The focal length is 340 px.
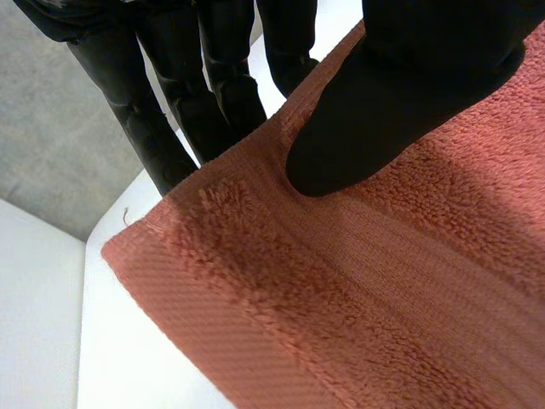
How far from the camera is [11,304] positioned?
0.372 m

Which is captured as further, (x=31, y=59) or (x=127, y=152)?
(x=127, y=152)

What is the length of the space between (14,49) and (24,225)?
266 mm

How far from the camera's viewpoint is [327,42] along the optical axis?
1.326 ft

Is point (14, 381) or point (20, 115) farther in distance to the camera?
point (20, 115)

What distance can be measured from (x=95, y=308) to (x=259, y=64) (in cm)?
42.2

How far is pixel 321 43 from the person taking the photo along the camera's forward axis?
415mm

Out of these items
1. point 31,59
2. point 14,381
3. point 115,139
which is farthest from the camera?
point 115,139

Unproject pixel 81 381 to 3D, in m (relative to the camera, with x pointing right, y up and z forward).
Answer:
(-0.194, -0.176, 0.334)

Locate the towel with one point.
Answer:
[383,298]

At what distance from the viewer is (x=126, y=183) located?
633 mm

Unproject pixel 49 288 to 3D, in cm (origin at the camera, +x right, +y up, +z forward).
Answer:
(-29.4, -10.7, 43.6)

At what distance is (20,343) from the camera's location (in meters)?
0.336

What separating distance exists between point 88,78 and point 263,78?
0.301 m

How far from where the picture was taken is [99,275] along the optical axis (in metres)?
0.464

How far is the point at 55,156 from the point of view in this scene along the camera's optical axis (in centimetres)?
56.7

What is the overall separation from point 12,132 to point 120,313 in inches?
15.24

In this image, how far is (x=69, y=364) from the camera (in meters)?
0.349
